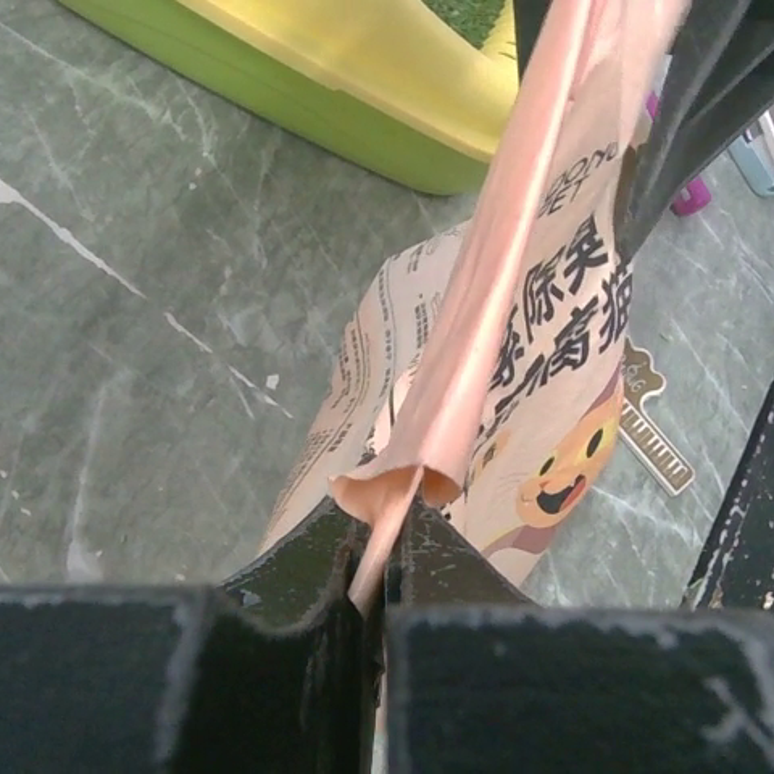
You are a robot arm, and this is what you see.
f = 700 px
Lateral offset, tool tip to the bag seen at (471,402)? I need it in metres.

Right: 0.014 metres

